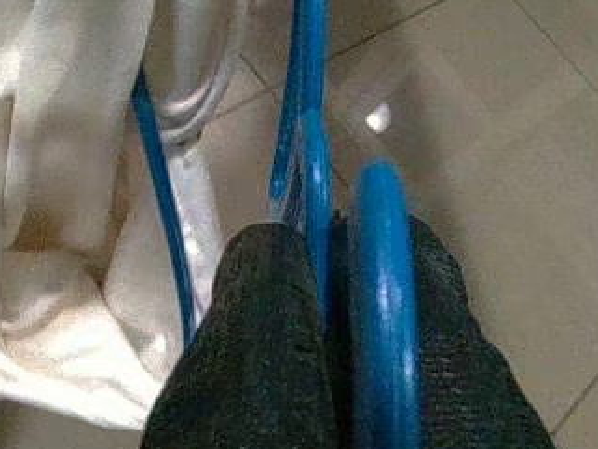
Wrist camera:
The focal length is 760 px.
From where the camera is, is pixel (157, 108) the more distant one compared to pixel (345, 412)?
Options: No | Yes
Yes
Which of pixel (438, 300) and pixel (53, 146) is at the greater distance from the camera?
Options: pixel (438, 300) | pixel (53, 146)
pixel (53, 146)
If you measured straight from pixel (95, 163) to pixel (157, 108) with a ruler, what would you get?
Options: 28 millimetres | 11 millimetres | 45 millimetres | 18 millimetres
28 millimetres
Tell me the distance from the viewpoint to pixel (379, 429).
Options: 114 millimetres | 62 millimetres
62 millimetres
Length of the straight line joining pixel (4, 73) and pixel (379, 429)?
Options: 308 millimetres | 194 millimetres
194 millimetres
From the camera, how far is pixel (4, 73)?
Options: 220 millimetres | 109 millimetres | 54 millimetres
220 millimetres
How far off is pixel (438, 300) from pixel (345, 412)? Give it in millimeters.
14 millimetres
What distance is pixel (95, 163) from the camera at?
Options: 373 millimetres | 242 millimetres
242 millimetres
